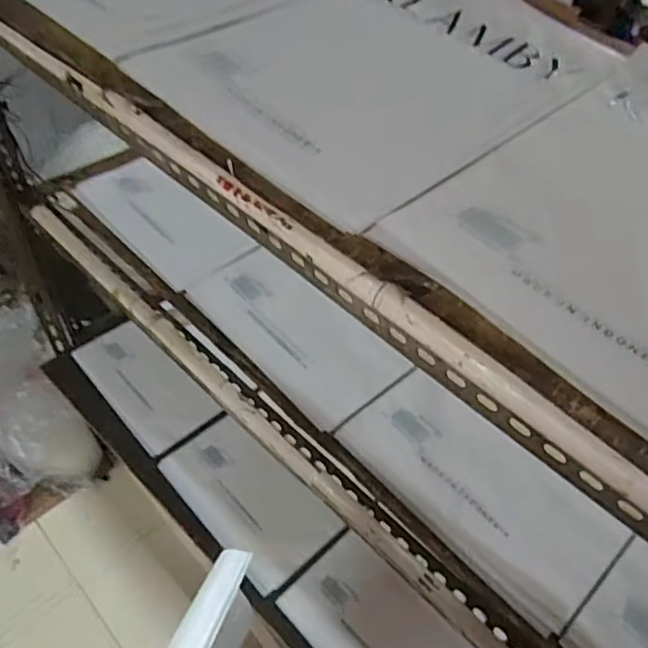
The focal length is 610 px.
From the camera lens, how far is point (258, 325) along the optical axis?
820mm

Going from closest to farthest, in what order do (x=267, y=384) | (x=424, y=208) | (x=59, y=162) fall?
(x=424, y=208) → (x=267, y=384) → (x=59, y=162)

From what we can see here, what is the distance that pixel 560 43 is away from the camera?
0.642 m

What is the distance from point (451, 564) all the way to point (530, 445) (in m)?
0.310

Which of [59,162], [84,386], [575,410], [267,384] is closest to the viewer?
[575,410]

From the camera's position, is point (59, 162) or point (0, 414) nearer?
point (0, 414)

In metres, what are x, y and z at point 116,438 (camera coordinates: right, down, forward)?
(-0.381, 0.210, 1.093)

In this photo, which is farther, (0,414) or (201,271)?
(0,414)

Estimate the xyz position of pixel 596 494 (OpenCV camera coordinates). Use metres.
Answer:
(0.162, 0.102, 0.367)

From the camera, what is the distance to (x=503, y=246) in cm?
44.8

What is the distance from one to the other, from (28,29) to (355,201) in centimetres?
37.6

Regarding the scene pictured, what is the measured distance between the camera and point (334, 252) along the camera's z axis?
43.1cm

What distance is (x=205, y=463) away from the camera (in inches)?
42.21

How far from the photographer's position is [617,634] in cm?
59.5

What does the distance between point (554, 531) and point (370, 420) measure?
9.19 inches

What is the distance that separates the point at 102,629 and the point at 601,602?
3.623 feet

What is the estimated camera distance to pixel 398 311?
406 millimetres

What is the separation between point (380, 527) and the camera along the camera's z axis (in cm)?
65.2

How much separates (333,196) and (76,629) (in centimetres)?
125.4

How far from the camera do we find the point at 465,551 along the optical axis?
65.3 cm

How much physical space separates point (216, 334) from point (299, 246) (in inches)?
15.63

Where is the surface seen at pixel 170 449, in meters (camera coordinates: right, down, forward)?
(-0.279, 0.228, 1.085)

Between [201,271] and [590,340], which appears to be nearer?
[590,340]
